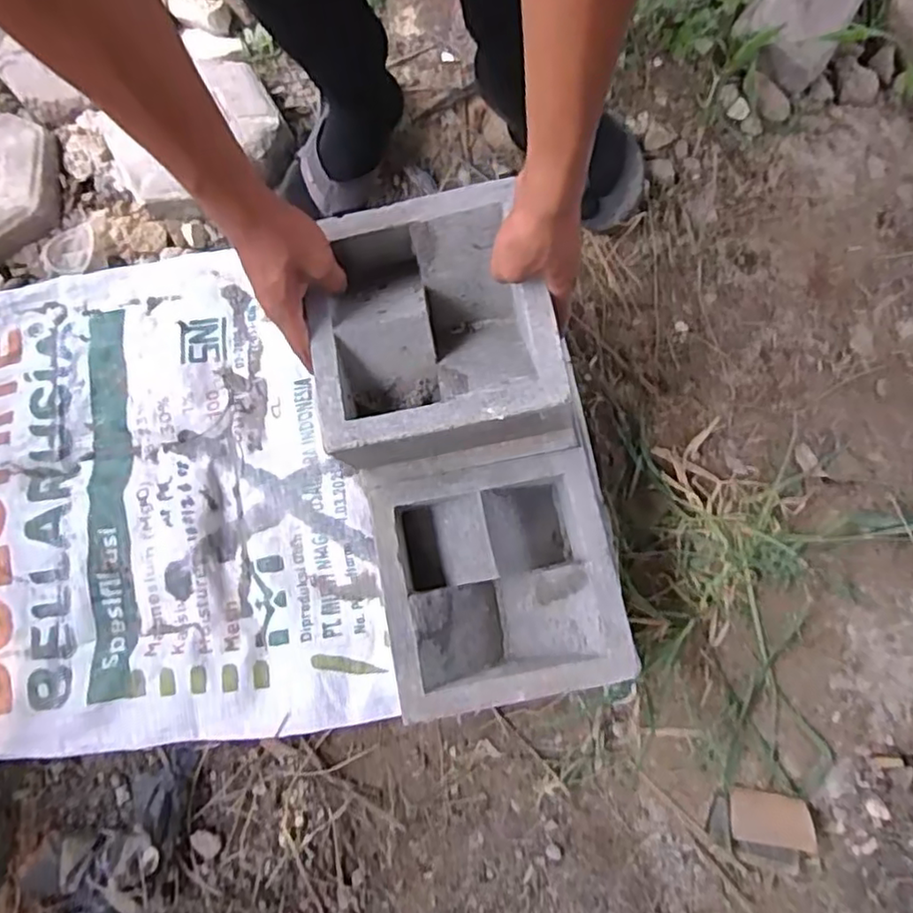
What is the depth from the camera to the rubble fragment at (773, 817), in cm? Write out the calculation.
Edges: (730, 813), (815, 829)
Real size parallel to the image plane: about 7.8 cm
Apparent size = sqrt((815 - 730)^2 + (829 - 813)^2) = 86 px
Focal length: about 660 px
Distance = focal length * real size / apparent size = 660 * 7.8 / 86 = 59.9 cm
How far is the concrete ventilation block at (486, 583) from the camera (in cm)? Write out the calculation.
Edges: (443, 458), (489, 710)
Real size parallel to the image plane: about 23.7 cm
Apparent size = sqrt((489 - 443)^2 + (710 - 458)^2) = 256 px
Distance = focal length * real size / apparent size = 660 * 23.7 / 256 = 61.1 cm
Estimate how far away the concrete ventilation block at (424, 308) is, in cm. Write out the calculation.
Edges: (405, 200), (456, 451)
Real size parallel to the image plane: about 21.4 cm
Apparent size = sqrt((456 - 405)^2 + (451 - 200)^2) = 256 px
Distance = focal length * real size / apparent size = 660 * 21.4 / 256 = 55.2 cm
